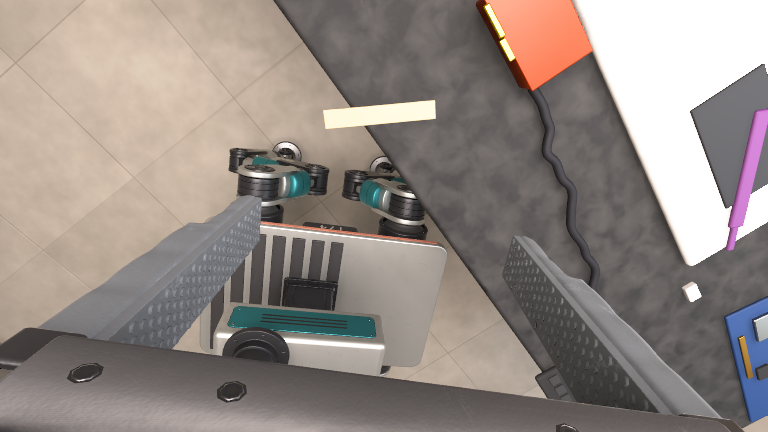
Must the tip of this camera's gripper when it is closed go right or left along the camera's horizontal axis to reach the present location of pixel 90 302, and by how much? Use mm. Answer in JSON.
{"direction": "left", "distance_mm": 74}

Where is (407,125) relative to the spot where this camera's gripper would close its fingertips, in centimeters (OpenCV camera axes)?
(3.8, -16.0, 44.7)

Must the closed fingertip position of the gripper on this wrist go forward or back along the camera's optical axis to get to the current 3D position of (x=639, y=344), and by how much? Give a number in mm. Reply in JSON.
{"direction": "back", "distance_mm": 86}

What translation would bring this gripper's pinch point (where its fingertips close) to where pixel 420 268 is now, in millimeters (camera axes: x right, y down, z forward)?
(84, 111, 727)

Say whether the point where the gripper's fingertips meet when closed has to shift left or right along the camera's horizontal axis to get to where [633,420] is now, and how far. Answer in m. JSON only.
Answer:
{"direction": "right", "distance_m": 0.046}

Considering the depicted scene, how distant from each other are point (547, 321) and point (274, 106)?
4.307ft

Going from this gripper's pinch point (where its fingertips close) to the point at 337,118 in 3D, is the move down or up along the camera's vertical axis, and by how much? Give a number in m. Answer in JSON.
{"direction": "up", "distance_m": 0.167}

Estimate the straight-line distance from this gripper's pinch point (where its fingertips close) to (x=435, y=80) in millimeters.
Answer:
488

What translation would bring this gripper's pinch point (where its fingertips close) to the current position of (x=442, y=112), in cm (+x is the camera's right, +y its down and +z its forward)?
(9.5, -18.0, 44.5)

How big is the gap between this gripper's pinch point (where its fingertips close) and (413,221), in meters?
0.74

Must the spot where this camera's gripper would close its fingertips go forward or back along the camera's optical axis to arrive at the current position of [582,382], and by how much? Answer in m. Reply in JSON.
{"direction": "back", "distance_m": 0.080}

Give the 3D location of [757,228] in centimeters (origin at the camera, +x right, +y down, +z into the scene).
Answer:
(74.4, 2.5, 79.8)

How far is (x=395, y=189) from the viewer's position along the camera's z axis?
3.100 ft

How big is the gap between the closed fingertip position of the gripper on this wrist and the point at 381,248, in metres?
0.70

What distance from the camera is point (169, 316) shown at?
0.384 ft

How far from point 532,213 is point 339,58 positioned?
434 mm

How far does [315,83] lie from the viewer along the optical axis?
131.4 centimetres

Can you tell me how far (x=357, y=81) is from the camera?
24.52 inches

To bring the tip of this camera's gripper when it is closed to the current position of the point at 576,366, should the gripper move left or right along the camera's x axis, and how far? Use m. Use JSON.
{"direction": "right", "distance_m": 0.063}

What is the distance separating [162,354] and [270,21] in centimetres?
135.6
